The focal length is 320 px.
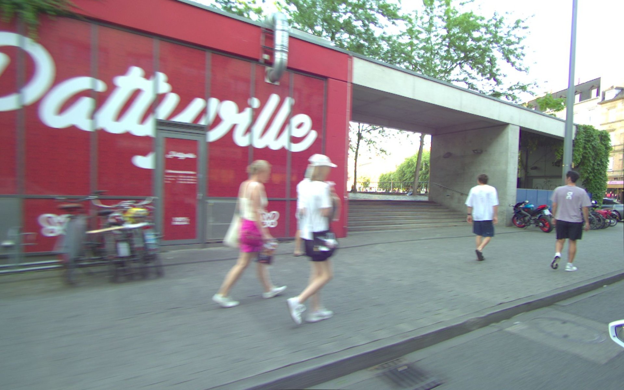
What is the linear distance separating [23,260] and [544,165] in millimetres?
24624

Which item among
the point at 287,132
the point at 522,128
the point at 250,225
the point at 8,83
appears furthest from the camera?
the point at 522,128

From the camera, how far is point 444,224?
1232 cm

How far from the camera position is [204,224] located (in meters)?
7.14

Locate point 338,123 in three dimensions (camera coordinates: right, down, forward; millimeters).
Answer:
(661, -1977, 8852)

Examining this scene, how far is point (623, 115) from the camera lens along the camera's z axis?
157 ft

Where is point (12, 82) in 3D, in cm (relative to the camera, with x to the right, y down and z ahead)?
(-508, -186, 539)

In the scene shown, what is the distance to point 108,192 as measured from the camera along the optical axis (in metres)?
6.18

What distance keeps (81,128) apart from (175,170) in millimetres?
1765

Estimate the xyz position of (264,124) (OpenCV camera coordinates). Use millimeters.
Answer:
(-1209, -1708, 7790)

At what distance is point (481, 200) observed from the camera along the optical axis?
6.59 meters

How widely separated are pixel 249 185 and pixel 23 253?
4803 mm

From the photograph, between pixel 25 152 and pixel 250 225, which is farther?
pixel 25 152

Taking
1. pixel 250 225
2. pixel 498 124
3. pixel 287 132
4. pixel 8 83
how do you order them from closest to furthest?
pixel 250 225, pixel 8 83, pixel 287 132, pixel 498 124

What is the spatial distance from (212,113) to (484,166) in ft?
39.9

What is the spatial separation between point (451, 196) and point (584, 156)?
28.1 ft

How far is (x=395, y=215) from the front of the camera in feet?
40.9

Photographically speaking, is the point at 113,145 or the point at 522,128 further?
the point at 522,128

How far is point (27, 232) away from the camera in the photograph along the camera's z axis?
18.3 ft

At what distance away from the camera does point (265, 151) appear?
7.86m

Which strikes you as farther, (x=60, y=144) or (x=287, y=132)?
(x=287, y=132)

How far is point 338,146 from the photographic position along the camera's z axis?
29.1 ft

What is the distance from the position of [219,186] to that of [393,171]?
65.3m
